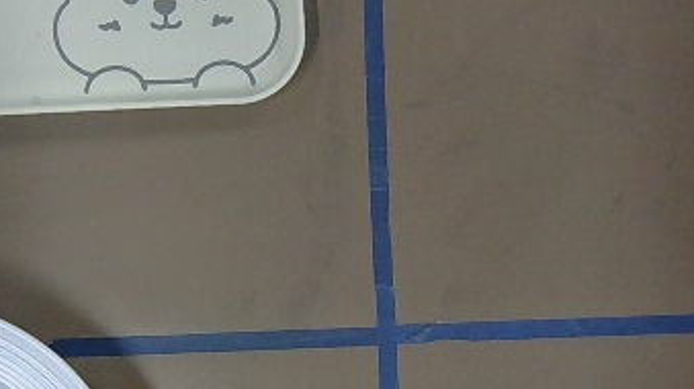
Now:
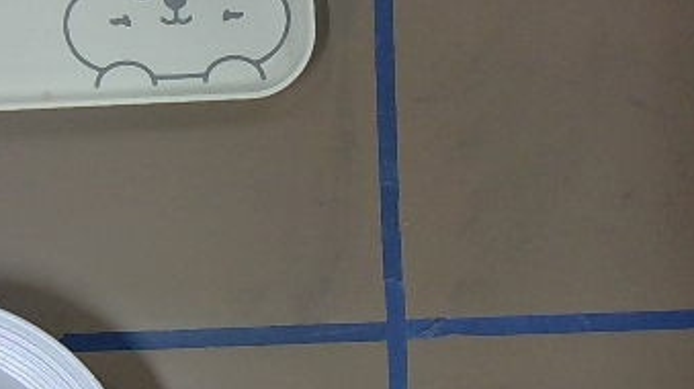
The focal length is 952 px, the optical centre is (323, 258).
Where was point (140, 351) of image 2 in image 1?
[129, 356]
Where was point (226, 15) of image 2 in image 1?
[215, 20]
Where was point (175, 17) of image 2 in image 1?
[164, 22]
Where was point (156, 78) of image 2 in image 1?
[146, 83]
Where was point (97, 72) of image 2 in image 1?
[86, 77]
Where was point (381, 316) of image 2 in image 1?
[372, 321]
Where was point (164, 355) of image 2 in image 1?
[154, 360]
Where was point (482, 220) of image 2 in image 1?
[472, 224]
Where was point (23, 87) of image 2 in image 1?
[12, 92]
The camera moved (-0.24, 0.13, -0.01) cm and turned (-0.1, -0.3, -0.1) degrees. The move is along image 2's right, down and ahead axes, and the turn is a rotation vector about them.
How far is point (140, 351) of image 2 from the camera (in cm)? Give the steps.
In image 1: (129, 356)
Lens distortion: small
With the camera's turn undone = (129, 356) rotated by (0.1, 0.3, 0.1) degrees = (134, 354)
Shift in x = 134 - 140 = -6 px, too small to triangulate
Estimated depth ≈ 49.9 cm
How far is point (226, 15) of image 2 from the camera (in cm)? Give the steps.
In image 1: (215, 20)
Lens distortion: small
With the camera's turn undone = (215, 20) rotated by (0.1, 0.3, 0.1) degrees = (220, 18)
Shift in x = 220 - 226 = -6 px, too small to triangulate
Estimated depth ≈ 49.1 cm
